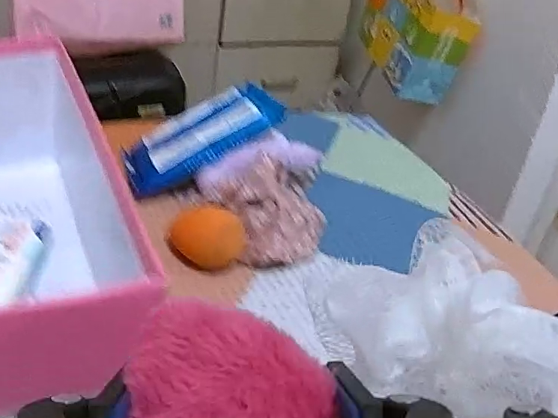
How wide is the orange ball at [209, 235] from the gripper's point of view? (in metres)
0.048 m
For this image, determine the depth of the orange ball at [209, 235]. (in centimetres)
35.7 cm.
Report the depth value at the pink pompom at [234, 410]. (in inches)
It's 4.8 in away.
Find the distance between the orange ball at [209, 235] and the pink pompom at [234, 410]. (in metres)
The distance is about 0.239 m.
